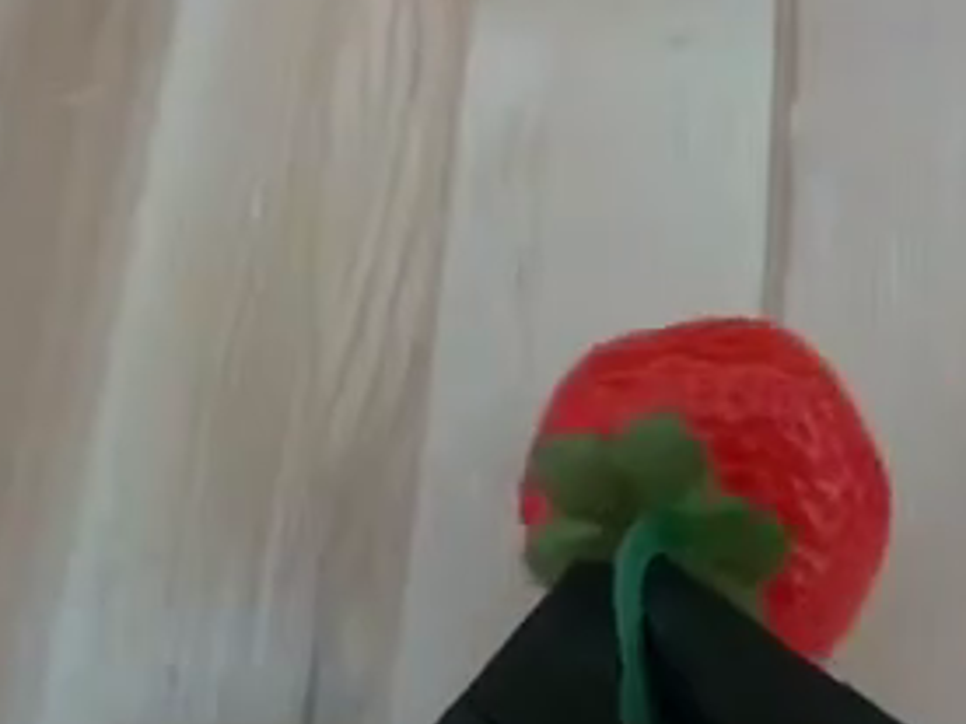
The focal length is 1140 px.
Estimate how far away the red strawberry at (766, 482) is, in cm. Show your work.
True size: about 3.7 cm
Endpoints: (545, 417), (891, 519)
Size in pixels = sqrt((891 - 545)^2 + (519 - 417)^2) = 361 px
Distance from the camera = focal length * true size / size in pixels = 1140 * 3.7 / 361 = 11.7 cm
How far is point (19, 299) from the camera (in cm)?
15.5
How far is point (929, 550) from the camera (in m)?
0.15
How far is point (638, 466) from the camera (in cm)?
11.3
